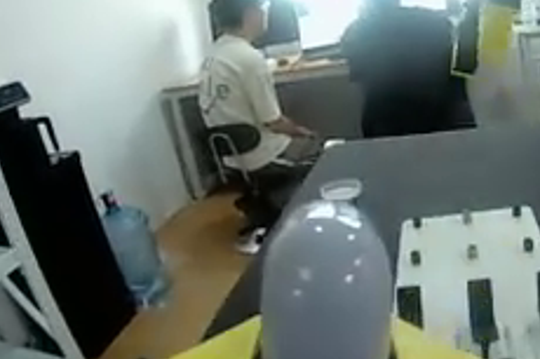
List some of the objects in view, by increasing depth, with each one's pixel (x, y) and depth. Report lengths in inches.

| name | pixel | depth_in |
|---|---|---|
| blue water jug | [130, 235] | 71.5 |
| office chair | [261, 195] | 83.8 |

